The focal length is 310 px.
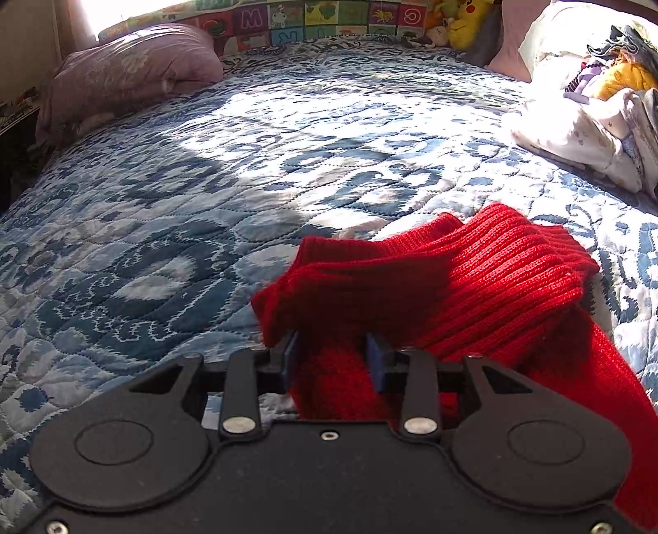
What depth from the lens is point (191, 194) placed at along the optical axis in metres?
0.313

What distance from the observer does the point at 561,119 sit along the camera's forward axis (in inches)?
12.89

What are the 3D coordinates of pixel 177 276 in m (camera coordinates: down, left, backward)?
(0.009, 0.121, -0.220)

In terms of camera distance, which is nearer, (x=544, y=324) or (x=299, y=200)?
(x=544, y=324)

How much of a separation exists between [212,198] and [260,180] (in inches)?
2.14

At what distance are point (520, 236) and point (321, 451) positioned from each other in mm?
167

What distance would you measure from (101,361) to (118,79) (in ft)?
3.148

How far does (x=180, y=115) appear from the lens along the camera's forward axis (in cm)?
61.1

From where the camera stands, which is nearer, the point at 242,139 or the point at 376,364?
the point at 376,364

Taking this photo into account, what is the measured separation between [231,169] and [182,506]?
14.25 inches

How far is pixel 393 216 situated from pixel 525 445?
0.229m

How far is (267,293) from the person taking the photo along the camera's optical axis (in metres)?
0.171

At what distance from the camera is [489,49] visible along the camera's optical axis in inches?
39.97

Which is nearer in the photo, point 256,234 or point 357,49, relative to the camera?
point 256,234

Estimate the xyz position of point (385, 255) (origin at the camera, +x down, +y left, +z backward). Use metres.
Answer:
(-0.005, -0.031, -0.178)

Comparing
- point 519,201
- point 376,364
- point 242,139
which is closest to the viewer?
point 376,364

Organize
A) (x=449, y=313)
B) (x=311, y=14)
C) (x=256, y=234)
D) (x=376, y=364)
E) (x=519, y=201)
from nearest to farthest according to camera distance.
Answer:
(x=376, y=364) → (x=449, y=313) → (x=256, y=234) → (x=519, y=201) → (x=311, y=14)

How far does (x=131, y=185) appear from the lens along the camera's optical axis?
0.356 meters

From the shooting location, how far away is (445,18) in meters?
1.204

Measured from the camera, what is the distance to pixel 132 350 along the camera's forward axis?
0.561 ft

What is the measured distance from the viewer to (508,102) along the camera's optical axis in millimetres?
605

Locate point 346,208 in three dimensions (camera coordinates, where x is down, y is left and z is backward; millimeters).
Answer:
(-50, -14, -269)

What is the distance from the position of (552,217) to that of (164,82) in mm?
1059
